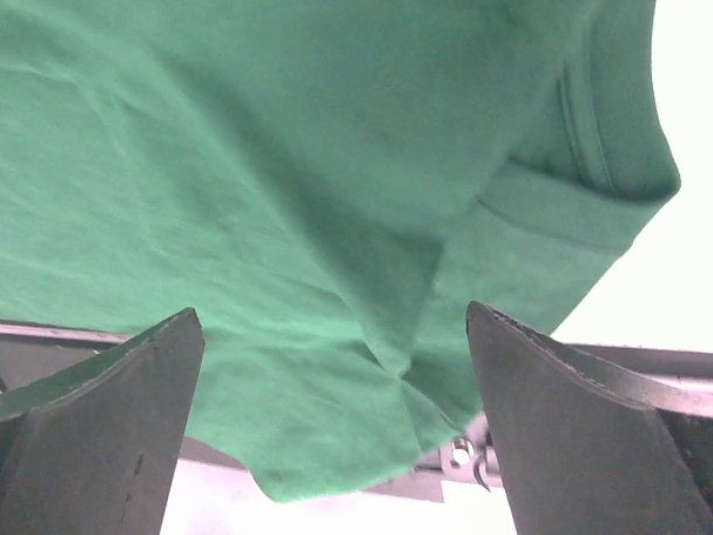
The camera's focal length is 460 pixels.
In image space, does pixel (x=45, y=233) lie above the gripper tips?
yes
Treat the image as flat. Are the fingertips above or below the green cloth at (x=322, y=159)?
below
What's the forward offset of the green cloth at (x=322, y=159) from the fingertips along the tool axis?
94 millimeters
